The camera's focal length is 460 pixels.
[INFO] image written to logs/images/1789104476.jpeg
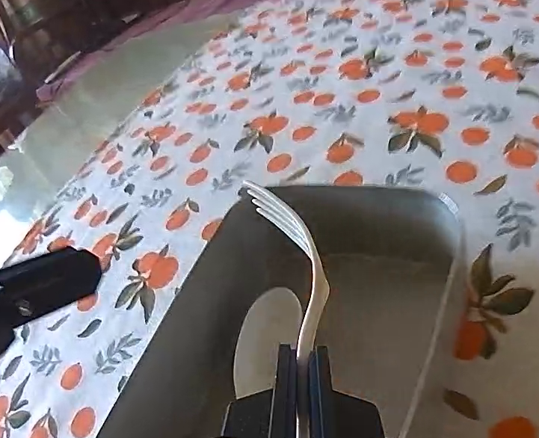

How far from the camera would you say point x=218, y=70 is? roughly 22.0 inches
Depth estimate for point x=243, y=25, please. roughly 26.1 inches
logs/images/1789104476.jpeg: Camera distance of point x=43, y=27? roughly 60.4 inches
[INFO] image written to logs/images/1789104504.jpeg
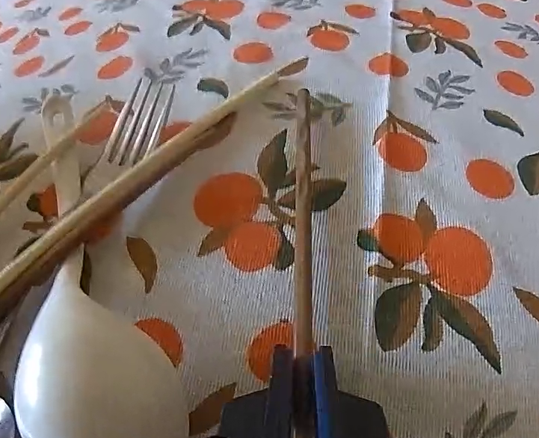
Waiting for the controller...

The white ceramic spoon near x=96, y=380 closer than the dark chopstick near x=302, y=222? yes
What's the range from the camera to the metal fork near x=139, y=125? roughly 8.0 inches
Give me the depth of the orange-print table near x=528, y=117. roughly 7.6 inches
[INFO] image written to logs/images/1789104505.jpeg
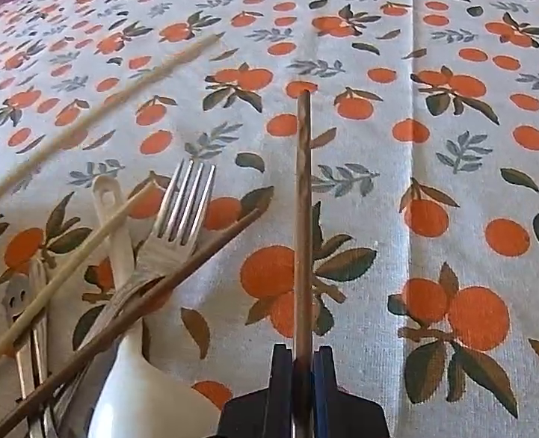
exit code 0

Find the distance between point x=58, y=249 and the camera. roughly 8.7 inches
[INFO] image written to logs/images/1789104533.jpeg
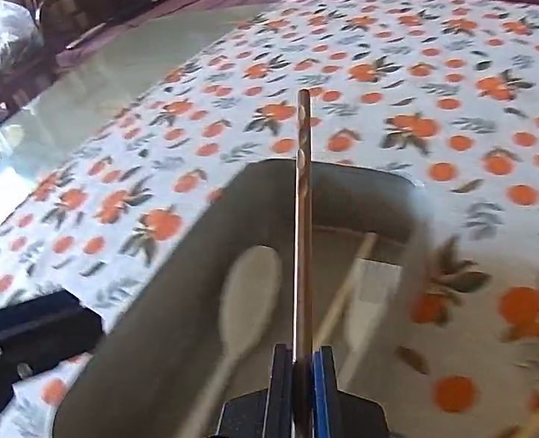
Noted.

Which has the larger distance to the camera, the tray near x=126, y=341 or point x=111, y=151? point x=111, y=151
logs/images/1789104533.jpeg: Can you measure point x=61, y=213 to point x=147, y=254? roughly 5.9 inches
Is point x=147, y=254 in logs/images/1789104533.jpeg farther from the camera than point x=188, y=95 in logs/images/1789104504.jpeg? yes
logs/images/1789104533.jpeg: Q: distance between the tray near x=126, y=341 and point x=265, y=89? roughly 13.6 inches
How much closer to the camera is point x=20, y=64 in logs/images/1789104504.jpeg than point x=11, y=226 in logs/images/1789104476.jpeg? 9.6 inches
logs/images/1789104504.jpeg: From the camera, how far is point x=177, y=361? roughly 5.3 inches
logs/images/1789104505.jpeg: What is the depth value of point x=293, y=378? roughly 4.2 inches
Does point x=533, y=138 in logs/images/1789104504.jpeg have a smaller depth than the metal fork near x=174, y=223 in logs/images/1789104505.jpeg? yes
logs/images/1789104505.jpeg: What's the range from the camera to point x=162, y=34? roughly 15.2 inches
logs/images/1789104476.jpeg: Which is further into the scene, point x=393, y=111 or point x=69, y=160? point x=69, y=160
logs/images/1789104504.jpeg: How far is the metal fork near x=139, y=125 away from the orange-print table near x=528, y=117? roughly 7.2 inches
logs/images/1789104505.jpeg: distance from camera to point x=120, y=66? roughly 14.0 inches
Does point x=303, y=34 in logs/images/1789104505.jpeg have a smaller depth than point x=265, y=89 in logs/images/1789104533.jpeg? yes
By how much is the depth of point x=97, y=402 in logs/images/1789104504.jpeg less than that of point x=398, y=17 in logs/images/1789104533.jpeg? 18.4 inches
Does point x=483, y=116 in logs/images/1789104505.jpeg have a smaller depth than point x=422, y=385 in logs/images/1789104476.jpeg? no
